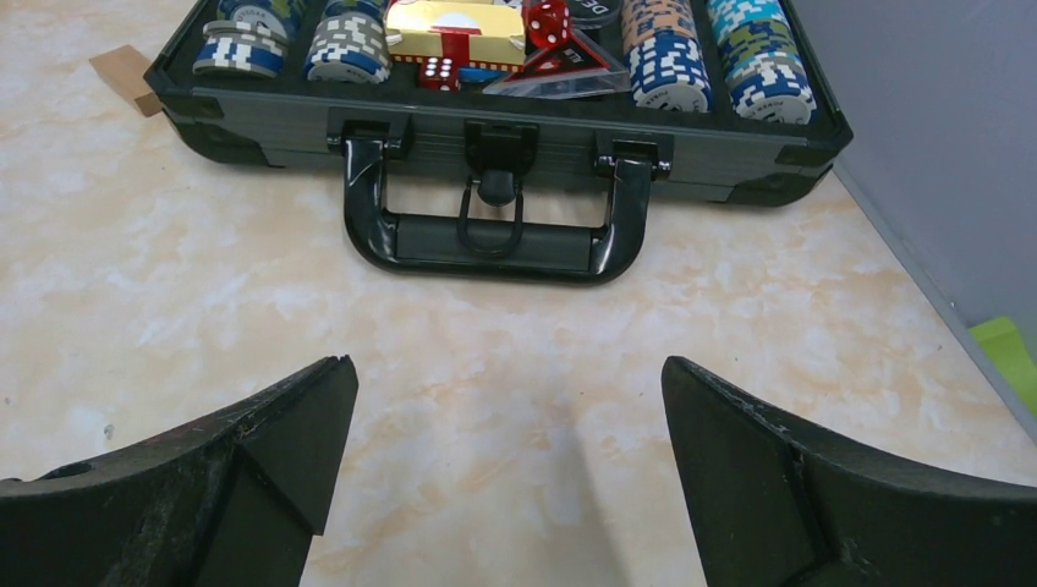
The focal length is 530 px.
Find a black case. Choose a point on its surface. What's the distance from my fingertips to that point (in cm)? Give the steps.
Where the fingertips would meet: pixel (504, 370), depth ~ 14.9 cm
Black case: pixel (501, 143), depth ~ 24.3 cm
Forward = object depth - fingertip depth = 24.3 - 14.9 = 9.4 cm
Right of the fingertips ~ -0.4 cm
Down from the fingertips ~ -9.1 cm
Straight-line distance = sqrt(forward**2 + right**2 + down**2) = sqrt(9.4**2 + (-0.4)**2 + (-9.1)**2) = 13.1 cm
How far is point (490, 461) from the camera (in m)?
0.21
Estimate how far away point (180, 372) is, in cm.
21.7
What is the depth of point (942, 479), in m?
0.07
